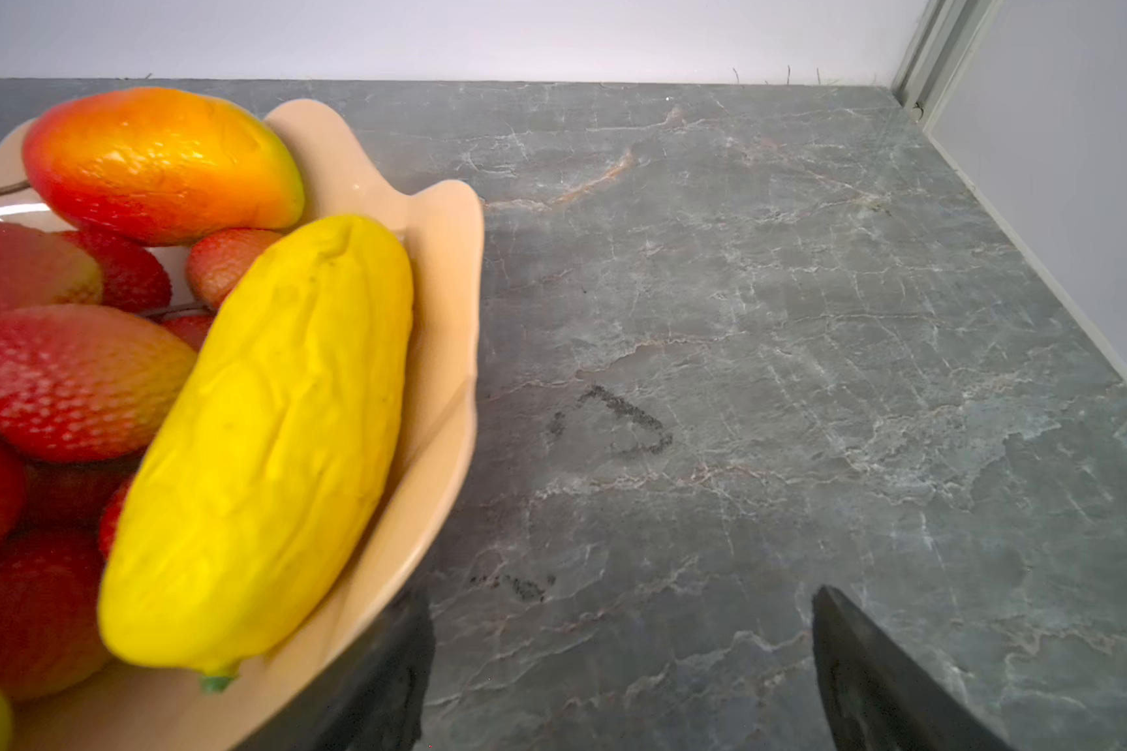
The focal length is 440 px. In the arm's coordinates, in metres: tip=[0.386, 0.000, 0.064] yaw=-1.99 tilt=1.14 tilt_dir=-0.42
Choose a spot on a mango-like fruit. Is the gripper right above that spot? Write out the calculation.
Mango-like fruit: at (158, 163)
Spot straight below the gripper: (615, 651)
Gap right in the picture ~ -0.155 m
Gap up in the picture ~ 0.127 m
Picture right, in the arm's axes = (cos(yaw), sin(yaw)) = (cos(-1.99), sin(-1.99)) = (-0.407, -0.913)
Picture up, in the arm's axes = (-sin(yaw), cos(yaw)) = (0.913, -0.407)
Move = gap right * picture right + gap up * picture up = -0.155 * (-0.407, -0.913) + 0.127 * (0.913, -0.407) = (0.179, 0.090) m
New position = tip + move = (0.386, 0.000) + (0.179, 0.090) = (0.565, 0.090) m
Length of the move = sqrt(0.179**2 + 0.090**2) = 0.200 m
Lined up (within 0.02 m)? 0.200 >= 0.02, so no
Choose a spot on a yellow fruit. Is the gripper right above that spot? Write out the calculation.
Yellow fruit: at (273, 434)
Spot straight below the gripper: (615, 651)
Gap right in the picture ~ -0.073 m
Gap up in the picture ~ 0.030 m
Picture right, in the arm's axes = (cos(yaw), sin(yaw)) = (cos(-1.99), sin(-1.99)) = (-0.407, -0.913)
Picture up, in the arm's axes = (-sin(yaw), cos(yaw)) = (0.913, -0.407)
Move = gap right * picture right + gap up * picture up = -0.073 * (-0.407, -0.913) + 0.030 * (0.913, -0.407) = (0.057, 0.054) m
New position = tip + move = (0.386, 0.000) + (0.057, 0.054) = (0.443, 0.054) m
Length of the move = sqrt(0.057**2 + 0.054**2) = 0.079 m
Lined up (within 0.02 m)? 0.079 >= 0.02, so no
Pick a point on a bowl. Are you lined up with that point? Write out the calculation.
Bowl: at (436, 271)
Spot straight below the gripper: (615, 651)
Gap right in the picture ~ -0.060 m
Gap up in the picture ~ 0.098 m
Picture right, in the arm's axes = (cos(yaw), sin(yaw)) = (cos(-1.99), sin(-1.99)) = (-0.407, -0.913)
Picture up, in the arm's axes = (-sin(yaw), cos(yaw)) = (0.913, -0.407)
Move = gap right * picture right + gap up * picture up = -0.060 * (-0.407, -0.913) + 0.098 * (0.913, -0.407) = (0.114, 0.015) m
New position = tip + move = (0.386, 0.000) + (0.114, 0.015) = (0.500, 0.015) m
Length of the move = sqrt(0.114**2 + 0.015**2) = 0.115 m
Lined up (within 0.02 m)? 0.115 >= 0.02, so no
